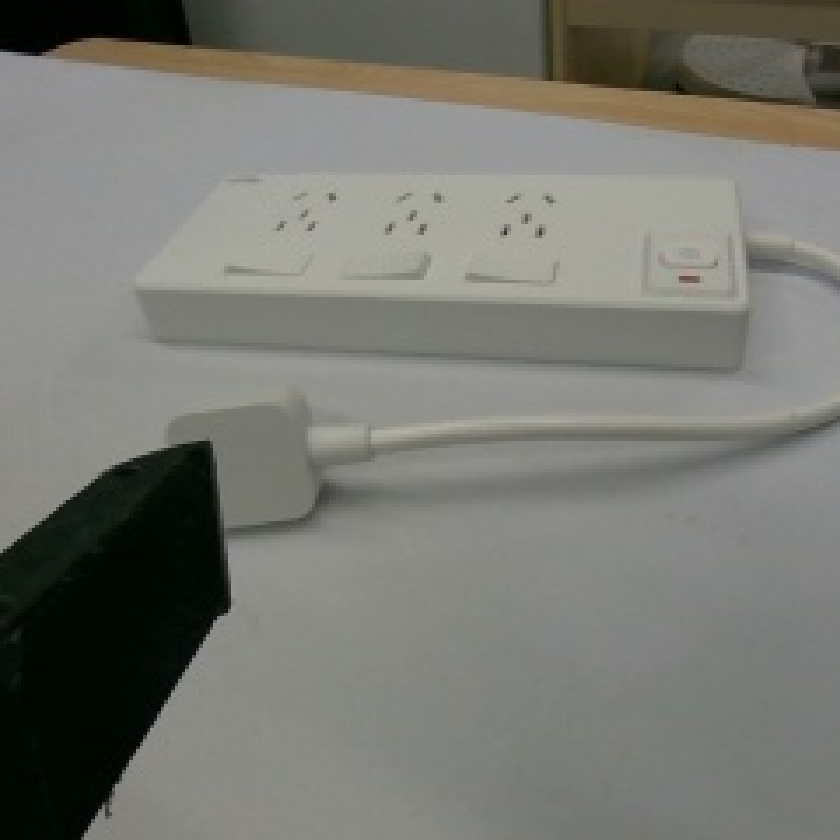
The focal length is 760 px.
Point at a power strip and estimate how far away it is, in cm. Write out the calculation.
Location: (495, 267)
Opposite edges: (152, 262), (743, 275)
Apparent size = √((743 - 152)² + (275 - 262)²) = 591 px
True size ≈ 21.0 cm
Depth = focal length · true size / apparent size = 760 · 21.0 / 591 = 27.0 cm
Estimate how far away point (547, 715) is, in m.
0.169
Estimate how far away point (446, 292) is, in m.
0.248
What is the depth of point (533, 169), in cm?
35.6
